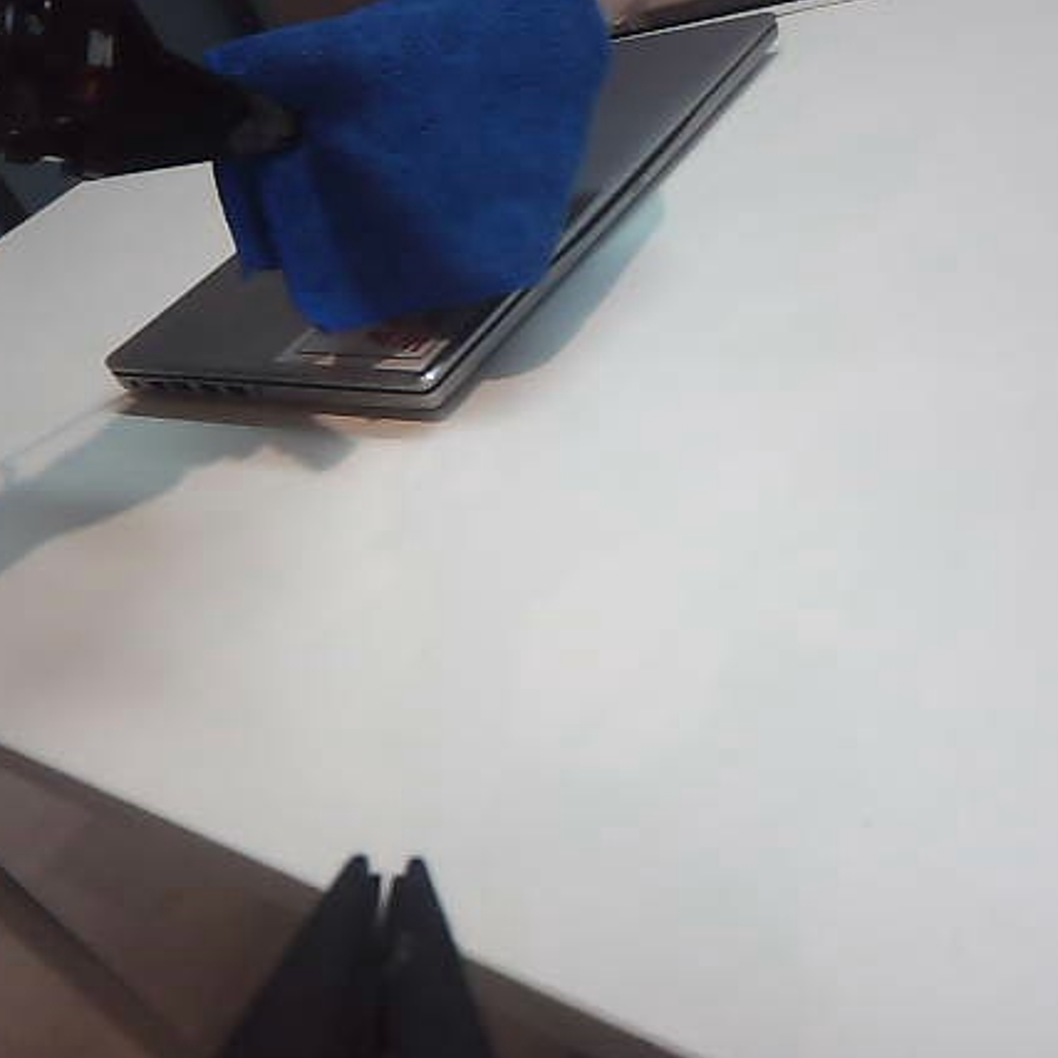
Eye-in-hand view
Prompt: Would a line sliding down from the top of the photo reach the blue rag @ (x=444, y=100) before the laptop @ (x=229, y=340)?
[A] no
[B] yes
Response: B

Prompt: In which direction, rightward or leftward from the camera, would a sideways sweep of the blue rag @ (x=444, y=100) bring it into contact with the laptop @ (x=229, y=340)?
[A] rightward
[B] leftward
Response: B

